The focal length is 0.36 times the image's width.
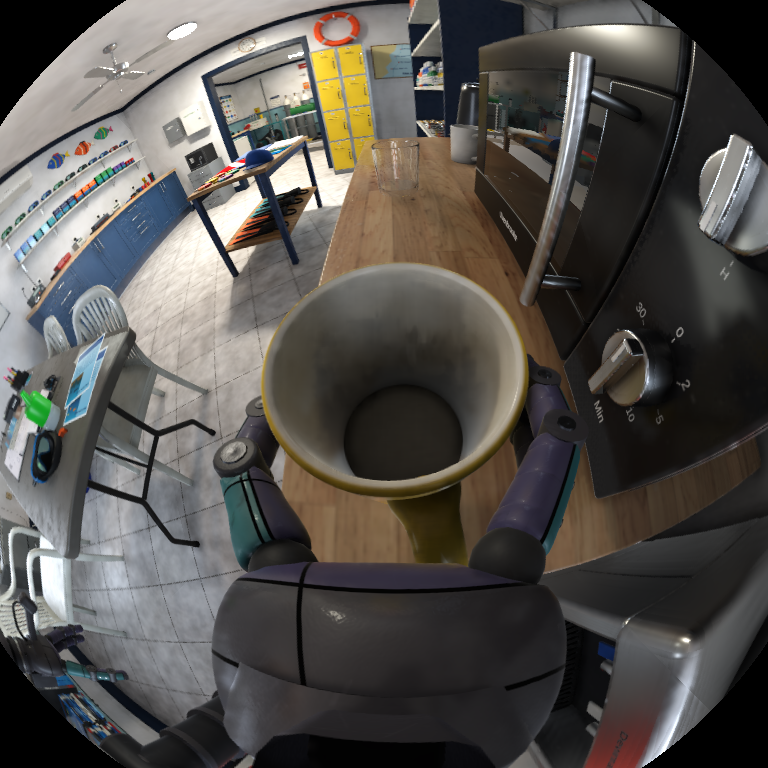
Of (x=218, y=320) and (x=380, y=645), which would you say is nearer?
(x=380, y=645)

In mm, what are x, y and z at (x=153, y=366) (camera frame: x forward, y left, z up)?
(964, 1048, 80)

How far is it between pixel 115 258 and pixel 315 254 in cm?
287.4

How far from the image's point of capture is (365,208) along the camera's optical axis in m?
0.387

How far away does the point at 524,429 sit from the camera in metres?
0.075

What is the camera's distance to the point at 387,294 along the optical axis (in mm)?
106

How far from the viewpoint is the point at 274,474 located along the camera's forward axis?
1105 millimetres

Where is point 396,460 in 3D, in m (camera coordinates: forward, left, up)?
(0.150, -0.007, -0.042)

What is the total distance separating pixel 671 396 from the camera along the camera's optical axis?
0.081 metres

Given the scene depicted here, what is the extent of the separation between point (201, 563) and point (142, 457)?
21.86 inches

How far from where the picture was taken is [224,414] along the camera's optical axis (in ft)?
4.196

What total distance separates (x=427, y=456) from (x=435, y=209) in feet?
1.251

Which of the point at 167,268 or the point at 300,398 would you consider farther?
the point at 167,268

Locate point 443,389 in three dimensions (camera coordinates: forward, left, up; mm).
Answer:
(155, -34, -3)

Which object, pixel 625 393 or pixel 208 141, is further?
pixel 208 141

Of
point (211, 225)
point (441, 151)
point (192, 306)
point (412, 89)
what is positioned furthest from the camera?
point (412, 89)

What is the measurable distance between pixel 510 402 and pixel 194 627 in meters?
1.602

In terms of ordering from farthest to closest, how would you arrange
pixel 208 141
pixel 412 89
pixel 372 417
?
1. pixel 208 141
2. pixel 412 89
3. pixel 372 417

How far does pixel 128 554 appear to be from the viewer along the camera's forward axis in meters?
0.886

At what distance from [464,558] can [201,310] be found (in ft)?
7.479

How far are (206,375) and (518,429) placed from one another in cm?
173.6

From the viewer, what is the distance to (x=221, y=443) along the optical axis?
47.18 inches

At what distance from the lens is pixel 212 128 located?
2247mm
